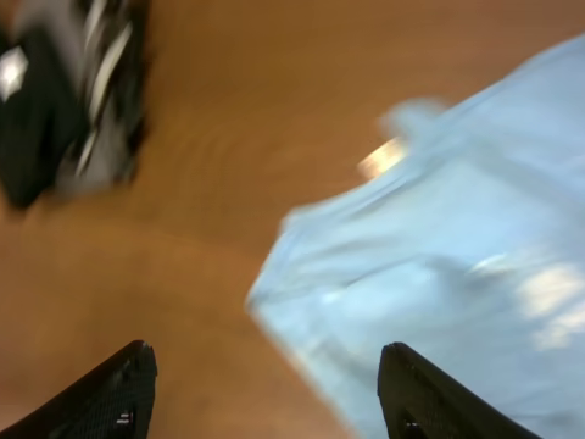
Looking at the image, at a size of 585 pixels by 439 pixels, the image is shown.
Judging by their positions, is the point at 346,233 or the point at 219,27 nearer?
the point at 346,233

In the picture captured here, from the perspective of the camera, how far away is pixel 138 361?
0.08 meters

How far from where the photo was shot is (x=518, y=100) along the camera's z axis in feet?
1.12

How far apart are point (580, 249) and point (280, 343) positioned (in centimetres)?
26.1

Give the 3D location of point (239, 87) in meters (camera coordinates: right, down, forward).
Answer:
(-0.063, -0.156, 0.461)

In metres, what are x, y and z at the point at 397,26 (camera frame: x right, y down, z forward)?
(0.103, -0.191, 0.395)

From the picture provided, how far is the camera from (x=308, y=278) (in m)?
0.39

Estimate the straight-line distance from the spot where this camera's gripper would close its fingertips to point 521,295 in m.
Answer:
0.29

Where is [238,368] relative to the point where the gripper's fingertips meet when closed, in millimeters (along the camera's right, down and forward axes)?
(-50, 119, 309)

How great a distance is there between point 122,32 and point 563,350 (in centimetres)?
54.9

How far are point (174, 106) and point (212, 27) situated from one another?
0.11 m

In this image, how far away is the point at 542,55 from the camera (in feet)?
1.12

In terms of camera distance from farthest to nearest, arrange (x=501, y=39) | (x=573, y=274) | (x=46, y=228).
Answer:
(x=46, y=228), (x=501, y=39), (x=573, y=274)

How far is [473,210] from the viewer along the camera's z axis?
13.46 inches

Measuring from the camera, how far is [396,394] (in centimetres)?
8.7

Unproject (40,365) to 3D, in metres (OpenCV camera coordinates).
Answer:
(-0.349, 0.202, 0.522)

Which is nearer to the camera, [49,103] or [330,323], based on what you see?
[330,323]

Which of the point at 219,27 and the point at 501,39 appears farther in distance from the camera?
the point at 219,27

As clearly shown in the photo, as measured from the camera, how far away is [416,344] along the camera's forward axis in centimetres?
34.3

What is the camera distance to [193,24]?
1.665 ft

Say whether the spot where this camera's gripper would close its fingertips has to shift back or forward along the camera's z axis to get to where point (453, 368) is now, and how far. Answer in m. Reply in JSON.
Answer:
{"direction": "forward", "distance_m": 0.234}

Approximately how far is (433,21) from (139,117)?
0.36 meters

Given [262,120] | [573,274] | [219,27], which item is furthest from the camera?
[219,27]

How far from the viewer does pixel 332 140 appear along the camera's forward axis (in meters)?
0.40

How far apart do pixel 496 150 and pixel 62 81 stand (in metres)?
0.47

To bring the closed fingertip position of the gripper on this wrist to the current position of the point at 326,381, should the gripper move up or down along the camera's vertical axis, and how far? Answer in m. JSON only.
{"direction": "down", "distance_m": 0.114}

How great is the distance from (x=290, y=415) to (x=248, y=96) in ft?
1.11
